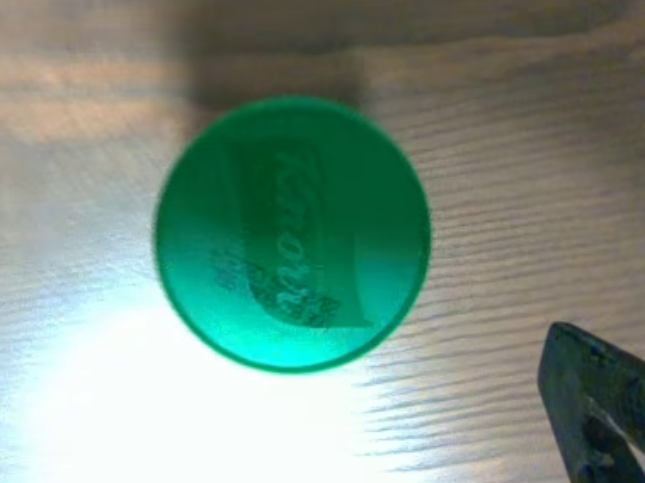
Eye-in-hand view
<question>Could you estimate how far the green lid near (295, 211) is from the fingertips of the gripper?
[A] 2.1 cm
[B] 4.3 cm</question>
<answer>[B] 4.3 cm</answer>
